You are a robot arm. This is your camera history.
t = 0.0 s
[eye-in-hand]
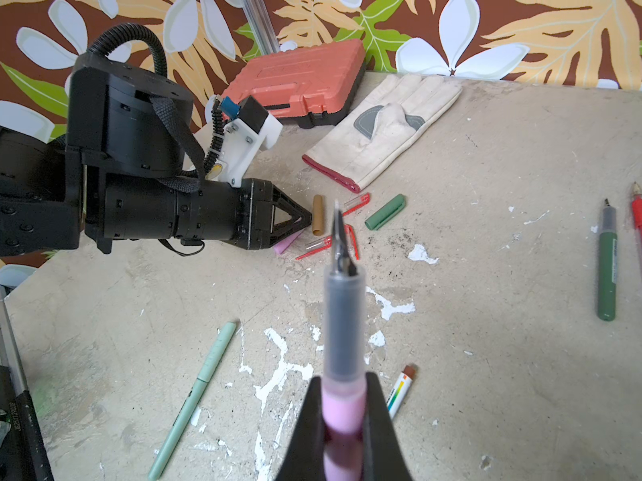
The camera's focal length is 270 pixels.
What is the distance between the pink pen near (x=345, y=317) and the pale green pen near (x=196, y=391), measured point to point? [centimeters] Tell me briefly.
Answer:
I get 27.6 cm.
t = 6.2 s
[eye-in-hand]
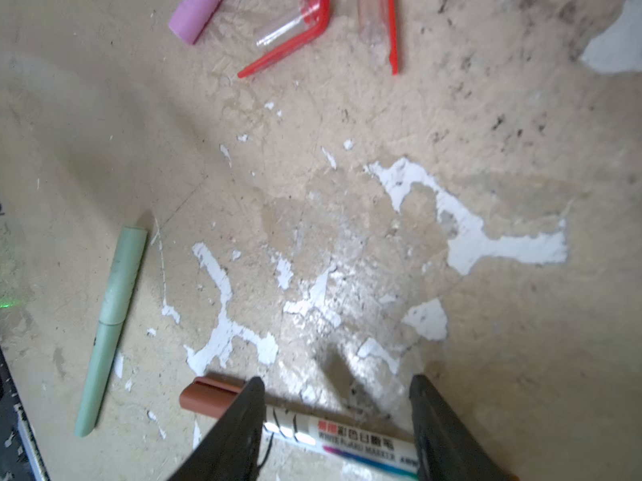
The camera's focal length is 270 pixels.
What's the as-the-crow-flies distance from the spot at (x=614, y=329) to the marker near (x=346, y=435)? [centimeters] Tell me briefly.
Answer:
They're about 9.4 cm apart.
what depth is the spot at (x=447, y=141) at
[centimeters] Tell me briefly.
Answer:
About 9.4 cm from the camera.
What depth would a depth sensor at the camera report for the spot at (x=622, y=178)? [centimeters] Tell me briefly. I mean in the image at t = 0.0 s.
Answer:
I'd estimate 26.6 cm.
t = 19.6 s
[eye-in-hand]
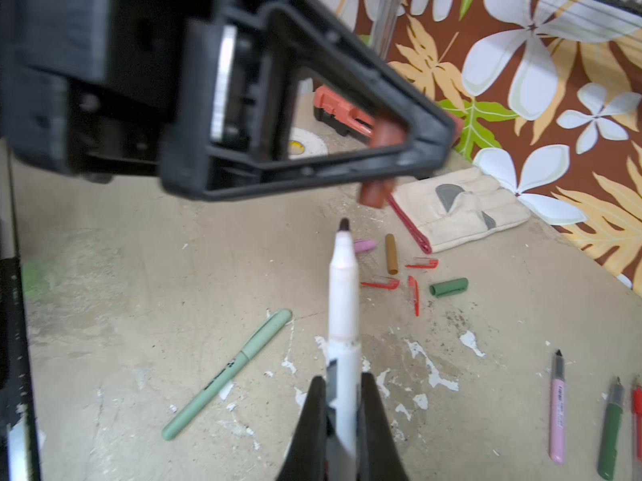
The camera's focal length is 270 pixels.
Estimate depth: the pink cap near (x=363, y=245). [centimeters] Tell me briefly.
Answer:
36.6 cm or so.
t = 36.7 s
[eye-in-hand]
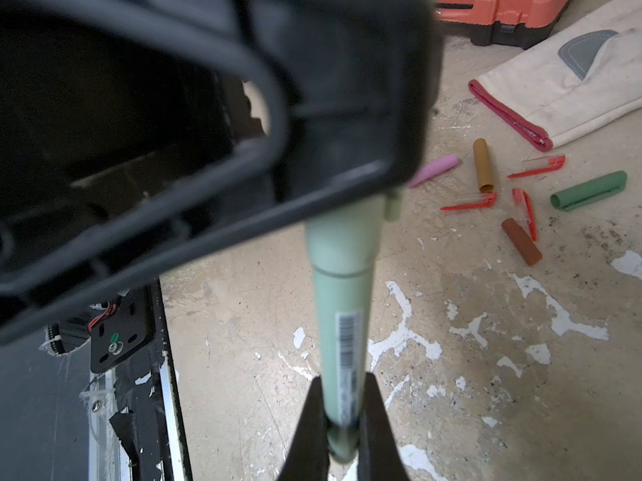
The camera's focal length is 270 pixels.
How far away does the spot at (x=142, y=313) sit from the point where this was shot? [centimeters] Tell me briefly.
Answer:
31.7 cm, roughly.
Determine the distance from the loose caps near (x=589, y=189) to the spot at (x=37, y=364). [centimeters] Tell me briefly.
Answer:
The distance is about 60.4 cm.
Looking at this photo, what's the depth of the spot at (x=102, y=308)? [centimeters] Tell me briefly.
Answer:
Roughly 33.4 cm.
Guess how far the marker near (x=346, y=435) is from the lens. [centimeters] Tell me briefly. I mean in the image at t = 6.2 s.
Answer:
10.5 cm, roughly.
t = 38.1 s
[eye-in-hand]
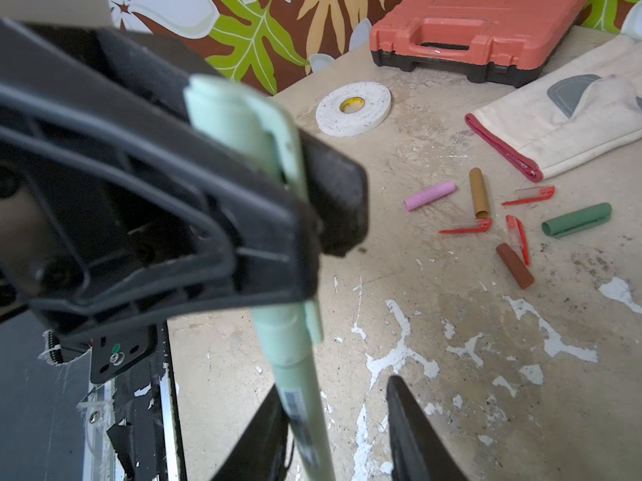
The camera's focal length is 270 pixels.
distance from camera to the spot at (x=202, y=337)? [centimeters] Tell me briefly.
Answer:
Roughly 30.1 cm from the viewpoint.
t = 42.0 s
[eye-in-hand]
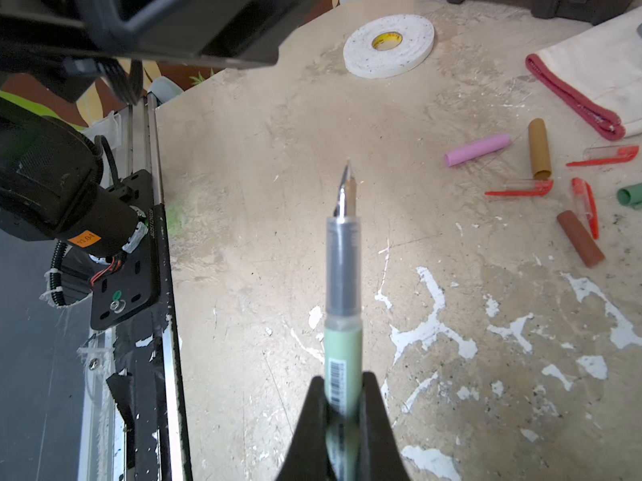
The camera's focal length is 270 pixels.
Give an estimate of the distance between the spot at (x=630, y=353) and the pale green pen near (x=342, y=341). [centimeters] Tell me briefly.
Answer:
21.0 cm
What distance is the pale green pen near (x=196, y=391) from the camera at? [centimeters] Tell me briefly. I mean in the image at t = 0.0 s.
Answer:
Maybe 27.4 cm.
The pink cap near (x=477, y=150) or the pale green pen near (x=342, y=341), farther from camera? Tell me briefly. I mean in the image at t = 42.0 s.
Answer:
The pink cap is further.
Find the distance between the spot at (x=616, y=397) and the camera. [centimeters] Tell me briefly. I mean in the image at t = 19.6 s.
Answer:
The spot at (x=616, y=397) sits about 29.5 cm away.
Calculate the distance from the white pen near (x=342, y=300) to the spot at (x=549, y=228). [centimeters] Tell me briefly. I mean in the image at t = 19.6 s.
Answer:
Straight line: 57.2 cm.
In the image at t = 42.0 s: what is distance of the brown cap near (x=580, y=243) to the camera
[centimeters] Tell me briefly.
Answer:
It's roughly 18.8 cm from the lens.
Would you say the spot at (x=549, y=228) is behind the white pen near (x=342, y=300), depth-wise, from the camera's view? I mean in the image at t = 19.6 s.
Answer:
yep
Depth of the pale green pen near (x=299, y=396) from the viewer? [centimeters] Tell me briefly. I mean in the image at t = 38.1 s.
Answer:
The camera is 7.4 cm from the pale green pen near (x=299, y=396).
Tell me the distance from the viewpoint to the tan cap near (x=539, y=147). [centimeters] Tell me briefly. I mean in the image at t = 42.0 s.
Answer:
The camera is 22.4 cm from the tan cap near (x=539, y=147).
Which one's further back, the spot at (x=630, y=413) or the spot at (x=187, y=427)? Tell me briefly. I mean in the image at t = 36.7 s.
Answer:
The spot at (x=187, y=427) is more distant.
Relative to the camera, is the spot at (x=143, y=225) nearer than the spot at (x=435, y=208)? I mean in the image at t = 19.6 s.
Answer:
yep
